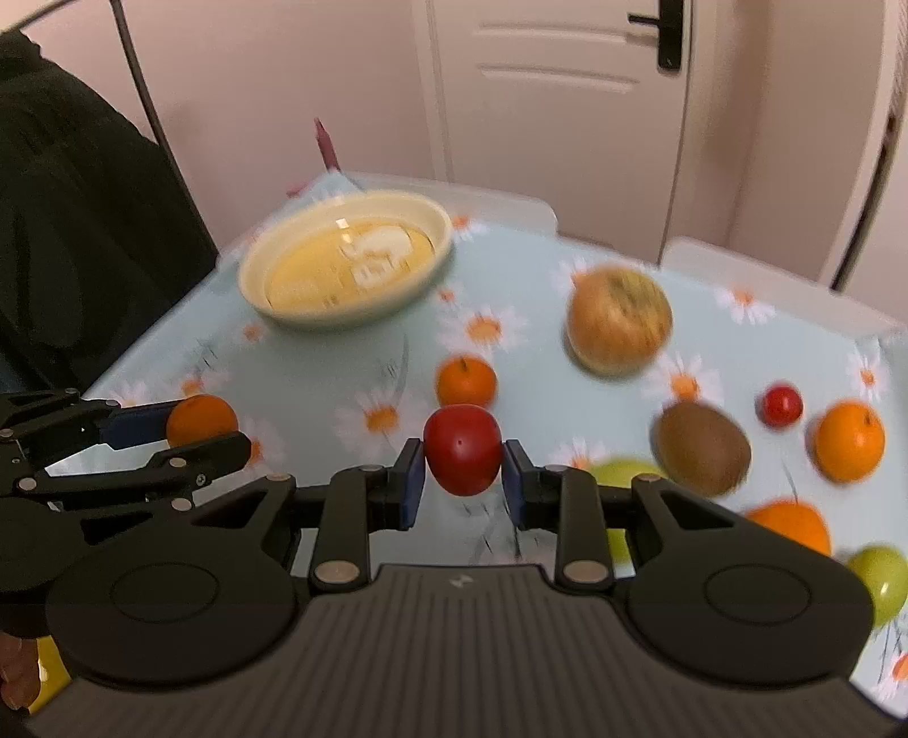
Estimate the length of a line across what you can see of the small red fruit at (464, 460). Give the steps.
Real size: about 3.2 cm
Endpoints: (456, 404), (470, 495)
Size in the image = sqrt((470 - 456)^2 + (495 - 404)^2) = 92 px
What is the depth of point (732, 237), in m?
0.951
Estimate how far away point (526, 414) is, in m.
0.263
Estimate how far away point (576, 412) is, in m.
0.260
